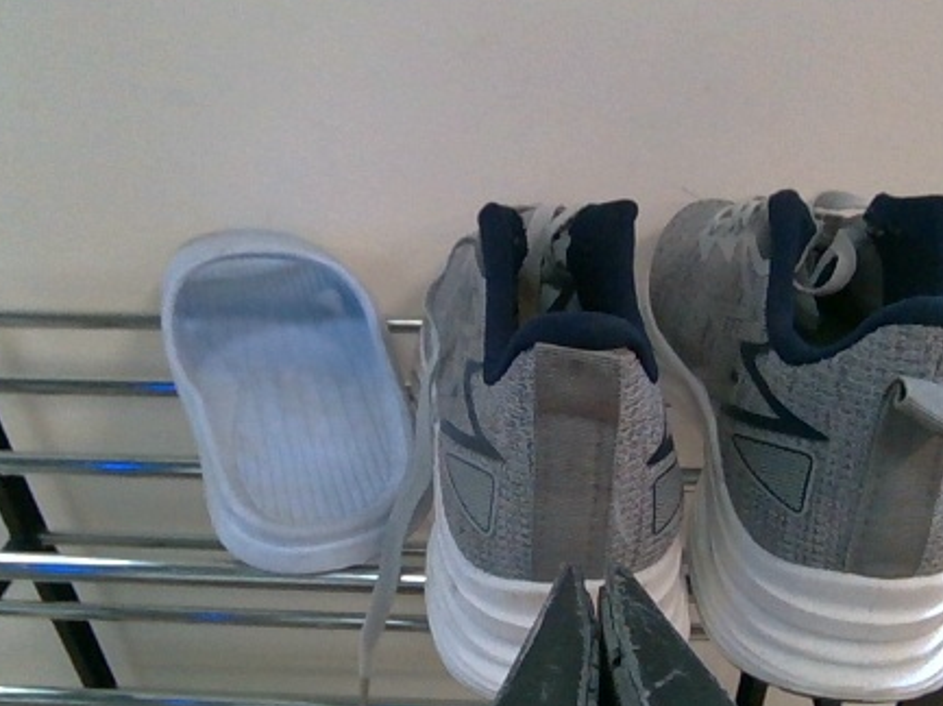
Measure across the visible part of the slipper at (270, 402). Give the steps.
True size ≈ 8.4 cm
Edge pixels: (192, 424), (396, 369)
Size in pixels = √((396 - 192)² + (424 - 369)²) = 211 px
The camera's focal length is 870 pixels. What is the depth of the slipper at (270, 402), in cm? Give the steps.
Distance = focal length · true size / size in pixels = 870 · 8.4 / 211 = 34.6 cm
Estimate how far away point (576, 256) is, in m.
0.28
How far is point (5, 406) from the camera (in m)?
0.52
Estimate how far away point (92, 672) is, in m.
0.64
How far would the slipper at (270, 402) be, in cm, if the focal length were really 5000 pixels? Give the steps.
Distance = focal length · true size / size in pixels = 5000 · 8.4 / 211 = 199.1 cm
